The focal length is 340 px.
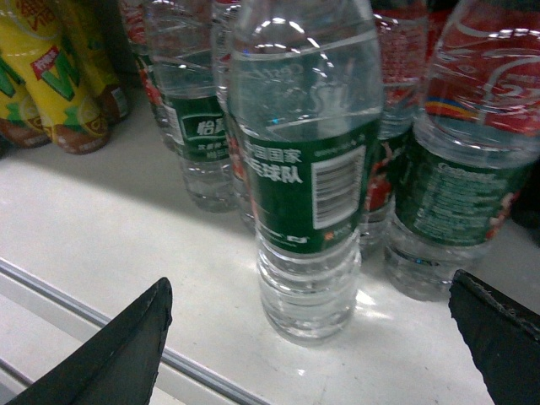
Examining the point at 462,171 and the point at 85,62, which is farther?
the point at 85,62

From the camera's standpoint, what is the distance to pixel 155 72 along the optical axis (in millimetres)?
246

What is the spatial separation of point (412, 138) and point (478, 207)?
0.050m

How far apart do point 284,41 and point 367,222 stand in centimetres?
14.8

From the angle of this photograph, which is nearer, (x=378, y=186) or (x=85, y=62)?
(x=378, y=186)

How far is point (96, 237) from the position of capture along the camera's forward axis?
308 mm

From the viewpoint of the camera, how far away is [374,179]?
20.3 cm

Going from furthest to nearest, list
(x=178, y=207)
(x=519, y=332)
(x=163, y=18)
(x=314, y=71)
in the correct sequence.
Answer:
(x=178, y=207), (x=163, y=18), (x=314, y=71), (x=519, y=332)

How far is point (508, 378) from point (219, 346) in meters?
0.178

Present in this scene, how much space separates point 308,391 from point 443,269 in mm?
113

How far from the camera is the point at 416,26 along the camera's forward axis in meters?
0.162

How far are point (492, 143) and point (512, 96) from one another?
0.071 ft

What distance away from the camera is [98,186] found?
1.197ft

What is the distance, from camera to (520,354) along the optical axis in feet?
0.244

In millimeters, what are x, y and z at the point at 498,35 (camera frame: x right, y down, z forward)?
(91, -71, 139)

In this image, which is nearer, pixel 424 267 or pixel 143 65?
pixel 424 267

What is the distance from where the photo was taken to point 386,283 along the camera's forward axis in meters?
0.251

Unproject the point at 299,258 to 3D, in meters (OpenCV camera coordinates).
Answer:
(0.011, 0.023, 0.158)

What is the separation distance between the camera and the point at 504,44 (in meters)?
0.138

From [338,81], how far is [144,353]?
0.329 feet

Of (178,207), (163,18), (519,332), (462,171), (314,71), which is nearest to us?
(519,332)

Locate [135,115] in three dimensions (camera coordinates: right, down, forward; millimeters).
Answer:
(-197, -132, 476)

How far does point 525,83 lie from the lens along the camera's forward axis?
0.139 metres
